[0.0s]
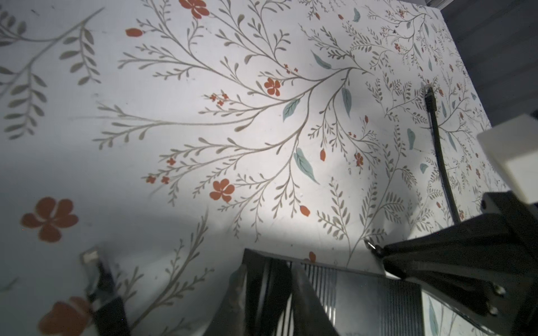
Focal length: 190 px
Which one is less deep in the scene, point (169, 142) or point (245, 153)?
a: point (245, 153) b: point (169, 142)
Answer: b
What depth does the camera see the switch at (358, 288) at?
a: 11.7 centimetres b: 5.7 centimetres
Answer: a
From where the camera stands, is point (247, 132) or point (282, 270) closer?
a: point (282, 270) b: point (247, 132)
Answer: a
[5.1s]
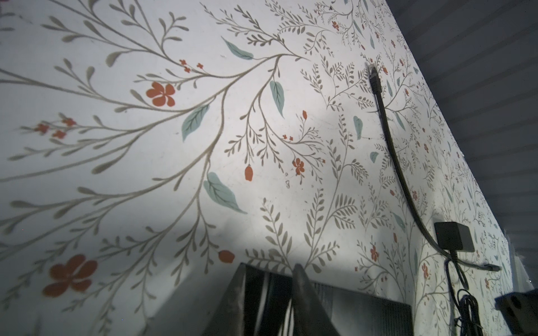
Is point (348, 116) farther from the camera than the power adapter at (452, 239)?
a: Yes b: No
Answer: b
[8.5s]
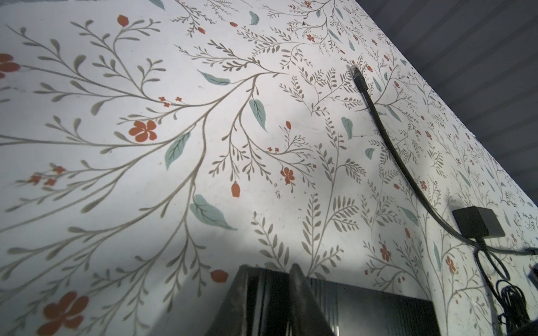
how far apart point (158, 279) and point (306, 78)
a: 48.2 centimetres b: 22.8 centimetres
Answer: b
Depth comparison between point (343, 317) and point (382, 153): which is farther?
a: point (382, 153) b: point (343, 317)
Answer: a
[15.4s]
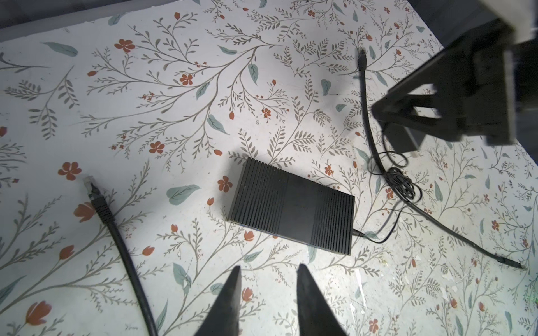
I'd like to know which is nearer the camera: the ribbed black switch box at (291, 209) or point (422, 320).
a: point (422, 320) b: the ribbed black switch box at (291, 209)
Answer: b
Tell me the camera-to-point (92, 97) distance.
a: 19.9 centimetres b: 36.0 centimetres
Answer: a
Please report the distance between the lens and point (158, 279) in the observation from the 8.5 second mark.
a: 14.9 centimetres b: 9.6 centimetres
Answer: b
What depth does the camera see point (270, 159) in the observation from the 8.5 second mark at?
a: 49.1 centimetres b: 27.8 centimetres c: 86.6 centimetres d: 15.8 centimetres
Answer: d
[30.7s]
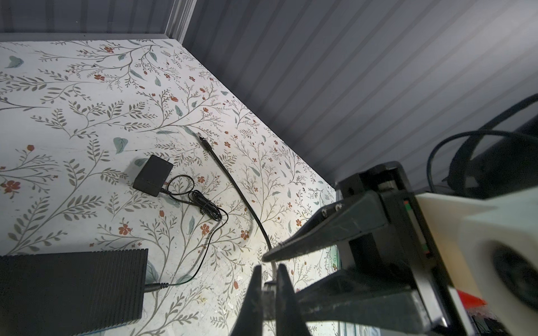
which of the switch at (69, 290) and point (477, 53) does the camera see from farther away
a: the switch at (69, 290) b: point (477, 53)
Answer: b
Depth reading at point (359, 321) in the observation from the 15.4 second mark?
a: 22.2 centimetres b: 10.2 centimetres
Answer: a
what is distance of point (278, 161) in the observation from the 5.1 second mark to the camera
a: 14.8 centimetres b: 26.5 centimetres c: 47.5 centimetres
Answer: a
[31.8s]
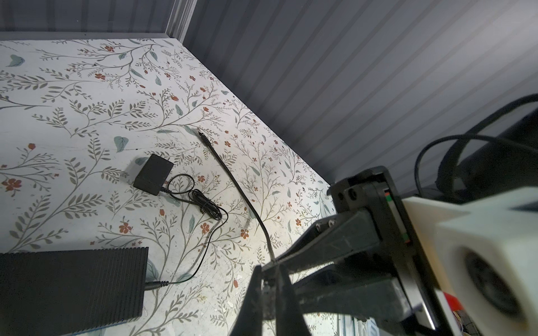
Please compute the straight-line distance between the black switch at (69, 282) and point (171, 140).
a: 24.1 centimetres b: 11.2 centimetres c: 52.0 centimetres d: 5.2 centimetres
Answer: a
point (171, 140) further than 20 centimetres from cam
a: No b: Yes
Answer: b
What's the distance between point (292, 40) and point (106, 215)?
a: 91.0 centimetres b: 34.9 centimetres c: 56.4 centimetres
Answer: c
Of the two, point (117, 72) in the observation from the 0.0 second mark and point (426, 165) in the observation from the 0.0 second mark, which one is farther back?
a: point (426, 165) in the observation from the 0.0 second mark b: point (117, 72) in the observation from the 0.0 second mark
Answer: a
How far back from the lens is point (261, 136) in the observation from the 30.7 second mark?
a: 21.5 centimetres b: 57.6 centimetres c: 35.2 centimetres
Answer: b
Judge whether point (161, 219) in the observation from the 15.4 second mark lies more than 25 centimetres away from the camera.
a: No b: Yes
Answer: a
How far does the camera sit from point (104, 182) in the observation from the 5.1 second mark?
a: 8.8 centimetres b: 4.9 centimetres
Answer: a
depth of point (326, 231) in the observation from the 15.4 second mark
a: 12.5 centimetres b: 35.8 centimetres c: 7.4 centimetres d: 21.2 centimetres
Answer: d
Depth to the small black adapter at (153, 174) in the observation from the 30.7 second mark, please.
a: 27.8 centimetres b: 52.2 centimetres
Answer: a
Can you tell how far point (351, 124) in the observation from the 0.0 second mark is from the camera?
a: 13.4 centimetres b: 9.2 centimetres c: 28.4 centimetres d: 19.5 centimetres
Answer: d
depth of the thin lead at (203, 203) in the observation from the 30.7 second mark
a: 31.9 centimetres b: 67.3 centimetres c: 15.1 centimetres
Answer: a
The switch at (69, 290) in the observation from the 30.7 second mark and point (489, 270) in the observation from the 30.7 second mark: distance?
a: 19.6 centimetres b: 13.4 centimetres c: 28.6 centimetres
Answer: c
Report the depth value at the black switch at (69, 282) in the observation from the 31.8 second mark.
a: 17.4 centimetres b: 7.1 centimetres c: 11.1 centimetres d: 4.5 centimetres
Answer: a
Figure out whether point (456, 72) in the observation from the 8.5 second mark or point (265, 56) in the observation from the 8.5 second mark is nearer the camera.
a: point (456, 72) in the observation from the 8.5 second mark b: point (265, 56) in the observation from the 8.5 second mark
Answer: b
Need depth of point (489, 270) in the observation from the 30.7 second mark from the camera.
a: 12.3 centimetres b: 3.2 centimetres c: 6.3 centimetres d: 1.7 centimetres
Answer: c
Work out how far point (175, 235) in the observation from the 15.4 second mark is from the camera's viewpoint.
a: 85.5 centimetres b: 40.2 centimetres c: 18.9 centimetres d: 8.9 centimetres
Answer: c
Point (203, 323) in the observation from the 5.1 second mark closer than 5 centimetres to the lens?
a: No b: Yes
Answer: a
